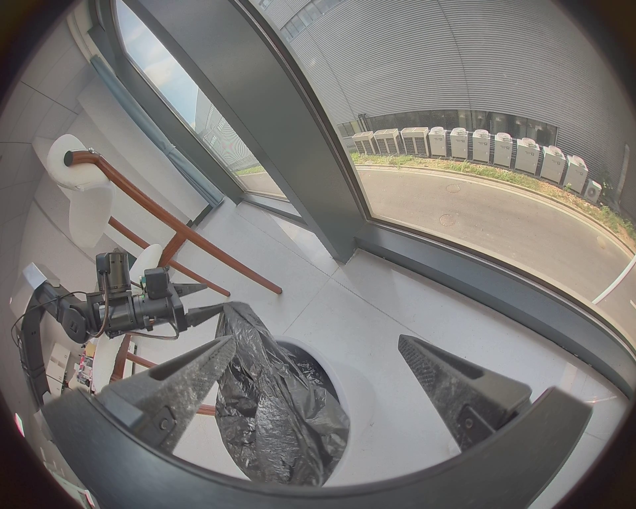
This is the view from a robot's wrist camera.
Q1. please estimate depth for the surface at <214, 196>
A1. 198.5 centimeters

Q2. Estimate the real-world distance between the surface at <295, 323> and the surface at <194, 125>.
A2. 160.6 centimeters

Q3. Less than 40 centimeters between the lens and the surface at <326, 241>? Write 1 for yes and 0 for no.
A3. 0

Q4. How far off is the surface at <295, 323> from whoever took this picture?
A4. 51.6 centimeters

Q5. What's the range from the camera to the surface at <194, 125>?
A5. 97.9 centimeters

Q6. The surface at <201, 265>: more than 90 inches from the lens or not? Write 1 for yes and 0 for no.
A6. 0

